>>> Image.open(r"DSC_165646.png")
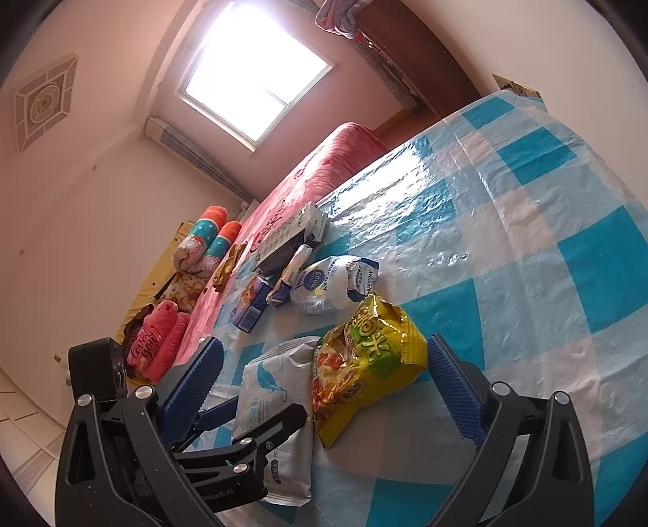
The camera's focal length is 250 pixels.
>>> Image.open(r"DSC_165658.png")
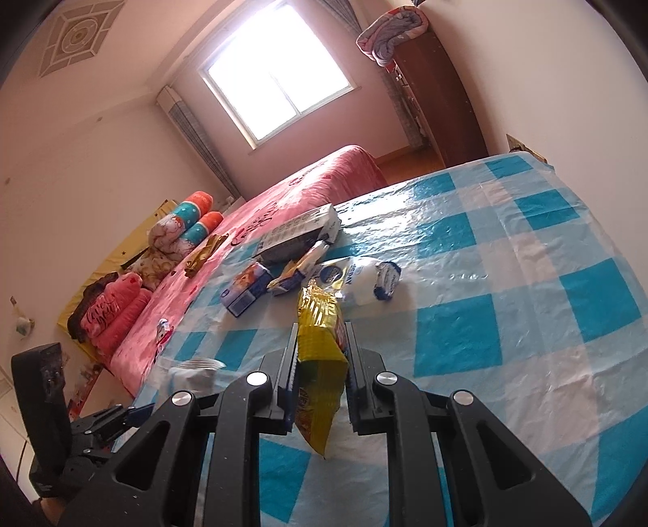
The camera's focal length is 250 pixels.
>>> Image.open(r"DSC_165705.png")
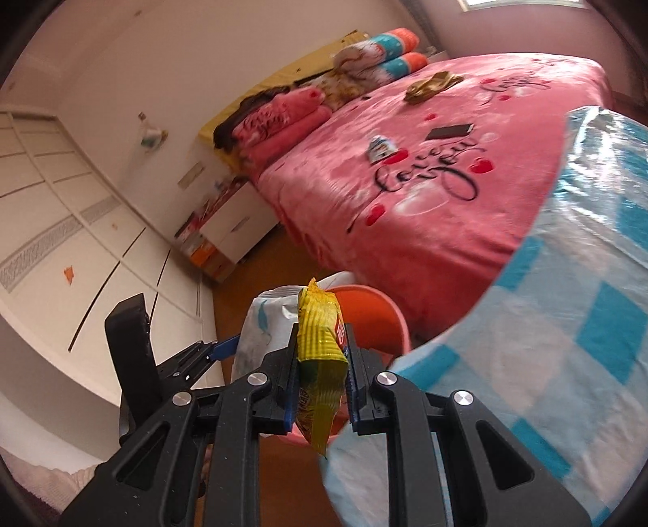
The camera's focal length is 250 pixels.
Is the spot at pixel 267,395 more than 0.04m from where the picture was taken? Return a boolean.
True
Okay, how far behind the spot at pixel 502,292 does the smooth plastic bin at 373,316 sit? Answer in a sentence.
How much farther the smooth plastic bin at 373,316 is than the spot at pixel 502,292 from the camera: 0.22m.
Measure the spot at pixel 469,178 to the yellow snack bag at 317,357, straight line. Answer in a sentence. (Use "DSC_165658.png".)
In the real scene, the spot at pixel 469,178 and the yellow snack bag at 317,357 are separated by 0.29m, point to point.
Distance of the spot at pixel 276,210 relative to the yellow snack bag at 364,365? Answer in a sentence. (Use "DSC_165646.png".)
In the real scene, the yellow snack bag at 364,365 and the spot at pixel 276,210 are separated by 1.21m, point to point.
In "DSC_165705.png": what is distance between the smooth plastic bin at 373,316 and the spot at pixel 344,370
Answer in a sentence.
The 3D distance between the smooth plastic bin at 373,316 and the spot at pixel 344,370 comes to 0.28m.
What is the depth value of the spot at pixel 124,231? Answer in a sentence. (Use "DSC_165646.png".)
Measured from the camera, the spot at pixel 124,231 is 2.05m away.
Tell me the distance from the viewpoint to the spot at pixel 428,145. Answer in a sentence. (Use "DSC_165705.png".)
The spot at pixel 428,145 lies at roughly 0.54m from the camera.
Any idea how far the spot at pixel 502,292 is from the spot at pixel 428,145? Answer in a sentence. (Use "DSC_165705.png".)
The 3D distance between the spot at pixel 502,292 and the spot at pixel 428,145 comes to 0.54m.
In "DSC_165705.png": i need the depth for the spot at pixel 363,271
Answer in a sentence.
The z-distance from the camera to the spot at pixel 363,271 is 0.51m.
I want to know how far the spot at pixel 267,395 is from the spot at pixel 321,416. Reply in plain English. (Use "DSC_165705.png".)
Straight-line distance, the spot at pixel 267,395 to the spot at pixel 321,416: 0.04m.
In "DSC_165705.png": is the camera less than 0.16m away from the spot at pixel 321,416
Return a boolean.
True
